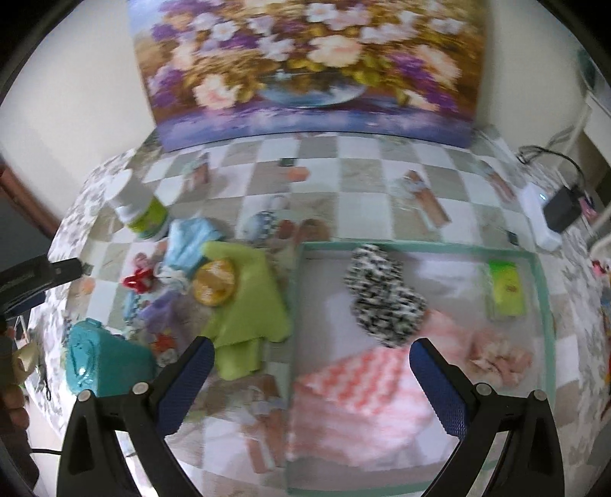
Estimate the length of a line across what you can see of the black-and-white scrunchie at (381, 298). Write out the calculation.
Real span ≈ 5.3 cm
Edge pixels: (353, 315), (403, 280)
Span in the image = sqrt((403 - 353)^2 + (315 - 280)^2) = 61 px
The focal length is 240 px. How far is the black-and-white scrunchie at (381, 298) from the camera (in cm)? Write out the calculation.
Depth = focal length * real span / span in the image = 240 * 5.3 / 61 = 20.9 cm
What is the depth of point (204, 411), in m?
0.19
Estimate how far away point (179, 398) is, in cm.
6.8
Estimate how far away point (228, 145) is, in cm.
36.0
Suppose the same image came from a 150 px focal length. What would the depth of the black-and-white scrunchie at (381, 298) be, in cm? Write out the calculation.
Depth = focal length * real span / span in the image = 150 * 5.3 / 61 = 13.0 cm
